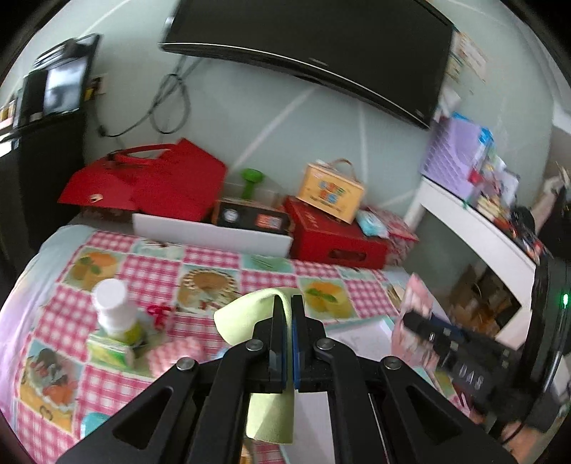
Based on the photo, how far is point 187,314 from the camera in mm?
321

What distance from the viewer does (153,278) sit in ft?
1.146

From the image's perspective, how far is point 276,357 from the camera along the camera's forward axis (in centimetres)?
7.3

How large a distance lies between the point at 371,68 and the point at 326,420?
0.807 meters

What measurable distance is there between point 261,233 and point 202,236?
14.1 cm

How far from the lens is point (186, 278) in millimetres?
377

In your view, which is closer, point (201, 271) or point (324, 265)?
point (201, 271)

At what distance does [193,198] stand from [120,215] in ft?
1.022

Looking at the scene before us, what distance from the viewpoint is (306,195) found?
719 millimetres

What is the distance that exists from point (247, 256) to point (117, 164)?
51.7 centimetres

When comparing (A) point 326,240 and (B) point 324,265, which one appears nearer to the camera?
(B) point 324,265

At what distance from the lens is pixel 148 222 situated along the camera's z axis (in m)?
0.451

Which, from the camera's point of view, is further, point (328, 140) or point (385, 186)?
point (385, 186)

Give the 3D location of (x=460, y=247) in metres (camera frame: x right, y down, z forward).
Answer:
(1.229, 0.011, 1.163)

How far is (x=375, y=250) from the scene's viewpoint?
68.0 centimetres

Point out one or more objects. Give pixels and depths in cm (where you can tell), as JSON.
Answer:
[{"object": "long white tray", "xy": [211, 230], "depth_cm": 49.1}, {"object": "pale green cloth", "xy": [246, 316]}, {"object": "green box", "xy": [111, 352], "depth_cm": 18.2}, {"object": "white shelf", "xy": [482, 228]}, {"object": "folded pink checkered cloth", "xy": [175, 357]}, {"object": "white bottle", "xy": [114, 311], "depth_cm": 18.5}]

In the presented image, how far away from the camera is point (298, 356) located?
0.242 ft

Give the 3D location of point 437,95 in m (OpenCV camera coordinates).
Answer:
(0.540, -0.531, 0.491)
